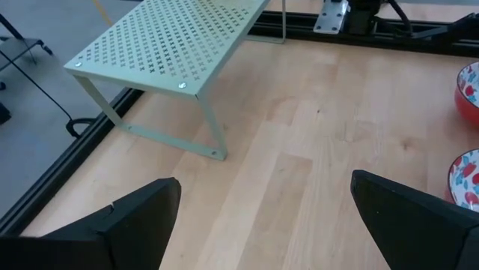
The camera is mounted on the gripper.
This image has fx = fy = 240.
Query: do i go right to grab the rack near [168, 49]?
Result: Nope.
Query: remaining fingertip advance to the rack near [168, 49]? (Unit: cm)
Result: 23.6 cm.
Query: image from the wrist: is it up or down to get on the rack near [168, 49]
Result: Up.
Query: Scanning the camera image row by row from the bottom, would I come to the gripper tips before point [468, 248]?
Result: Nope.
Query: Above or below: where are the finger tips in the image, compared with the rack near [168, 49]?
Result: Below.
